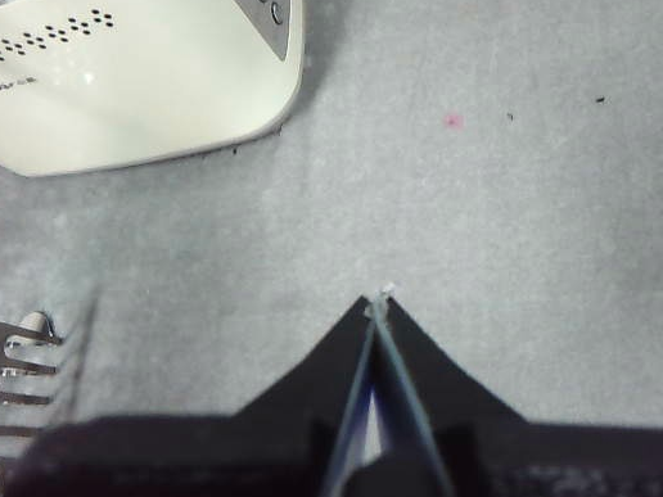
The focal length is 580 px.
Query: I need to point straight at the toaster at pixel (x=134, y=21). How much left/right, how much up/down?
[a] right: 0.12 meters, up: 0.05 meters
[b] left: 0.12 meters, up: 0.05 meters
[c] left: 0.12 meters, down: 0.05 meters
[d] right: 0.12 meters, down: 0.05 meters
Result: b
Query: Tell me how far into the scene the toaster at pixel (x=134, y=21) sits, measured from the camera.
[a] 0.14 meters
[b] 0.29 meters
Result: b
